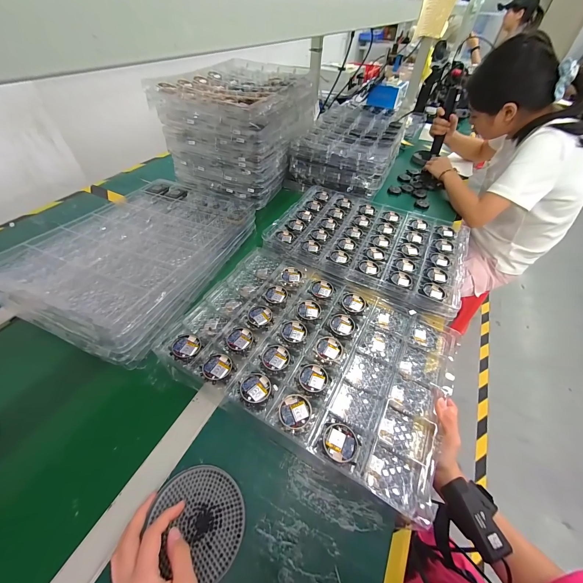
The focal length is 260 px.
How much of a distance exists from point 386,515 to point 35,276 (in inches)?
25.53

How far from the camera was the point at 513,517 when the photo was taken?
1011 mm

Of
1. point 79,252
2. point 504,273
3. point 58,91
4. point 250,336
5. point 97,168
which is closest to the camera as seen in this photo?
point 250,336

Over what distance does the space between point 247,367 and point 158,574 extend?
0.230 m

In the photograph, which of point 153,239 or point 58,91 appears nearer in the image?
point 153,239

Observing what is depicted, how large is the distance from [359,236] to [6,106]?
1.391 m

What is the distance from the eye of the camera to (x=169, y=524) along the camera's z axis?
0.299m

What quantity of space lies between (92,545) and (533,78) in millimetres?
1238

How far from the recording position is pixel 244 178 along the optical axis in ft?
2.410

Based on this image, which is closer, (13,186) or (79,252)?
(79,252)

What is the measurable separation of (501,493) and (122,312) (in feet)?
5.059

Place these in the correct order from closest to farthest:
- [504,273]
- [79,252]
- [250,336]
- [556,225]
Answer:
[250,336] → [79,252] → [556,225] → [504,273]

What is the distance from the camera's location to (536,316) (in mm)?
1671

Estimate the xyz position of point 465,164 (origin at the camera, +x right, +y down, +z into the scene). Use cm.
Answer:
(71.5, -52.2, 106.5)

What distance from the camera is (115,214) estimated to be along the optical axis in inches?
23.66

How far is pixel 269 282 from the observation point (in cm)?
53.7

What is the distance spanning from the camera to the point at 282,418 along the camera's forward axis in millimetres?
357

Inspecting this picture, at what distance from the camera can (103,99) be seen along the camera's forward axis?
1216 millimetres

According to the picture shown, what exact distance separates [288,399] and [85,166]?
1.572 metres

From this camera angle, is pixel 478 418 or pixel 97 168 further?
pixel 97 168

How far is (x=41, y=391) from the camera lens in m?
0.432

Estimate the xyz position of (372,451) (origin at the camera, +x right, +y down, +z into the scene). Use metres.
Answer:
(0.113, 0.224, 0.363)

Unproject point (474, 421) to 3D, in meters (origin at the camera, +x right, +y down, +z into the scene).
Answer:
(0.785, 0.557, 1.110)
